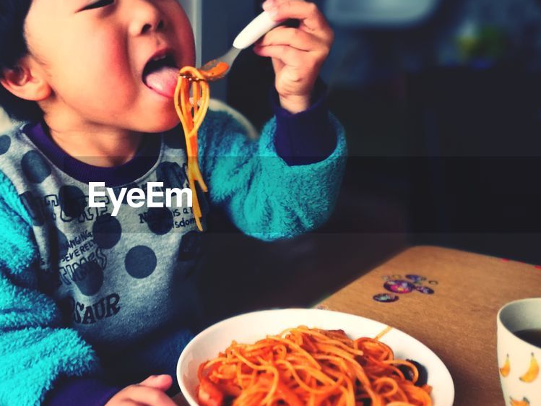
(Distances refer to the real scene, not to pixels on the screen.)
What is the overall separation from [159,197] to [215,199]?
0.11m

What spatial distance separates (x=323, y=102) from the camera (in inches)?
32.2

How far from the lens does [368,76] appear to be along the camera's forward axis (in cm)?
606

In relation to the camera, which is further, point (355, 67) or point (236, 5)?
point (355, 67)

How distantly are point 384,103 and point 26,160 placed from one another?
440 centimetres

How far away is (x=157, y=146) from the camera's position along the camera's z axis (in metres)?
0.96

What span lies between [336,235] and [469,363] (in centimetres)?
235

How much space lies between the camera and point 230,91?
5.82ft

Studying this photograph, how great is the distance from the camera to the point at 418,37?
6021mm

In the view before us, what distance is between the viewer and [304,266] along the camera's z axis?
266 centimetres

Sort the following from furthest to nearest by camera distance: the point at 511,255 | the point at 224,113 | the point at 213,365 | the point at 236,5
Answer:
1. the point at 236,5
2. the point at 511,255
3. the point at 224,113
4. the point at 213,365

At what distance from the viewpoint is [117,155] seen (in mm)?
920

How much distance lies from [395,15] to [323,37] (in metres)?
5.09

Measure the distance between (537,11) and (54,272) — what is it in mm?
5950

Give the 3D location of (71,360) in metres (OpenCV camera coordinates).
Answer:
(-0.21, 0.17, 0.69)

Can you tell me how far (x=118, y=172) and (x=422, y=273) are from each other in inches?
16.8

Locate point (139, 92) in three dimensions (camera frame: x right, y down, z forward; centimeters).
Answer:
(-16, -13, 80)

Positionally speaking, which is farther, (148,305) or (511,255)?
(511,255)

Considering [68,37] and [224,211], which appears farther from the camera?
[224,211]

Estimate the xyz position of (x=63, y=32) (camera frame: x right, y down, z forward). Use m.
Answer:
(-0.25, -0.20, 0.77)

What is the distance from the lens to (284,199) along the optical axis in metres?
0.90

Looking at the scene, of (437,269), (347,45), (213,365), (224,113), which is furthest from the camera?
(347,45)

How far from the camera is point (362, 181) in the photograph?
3741 millimetres
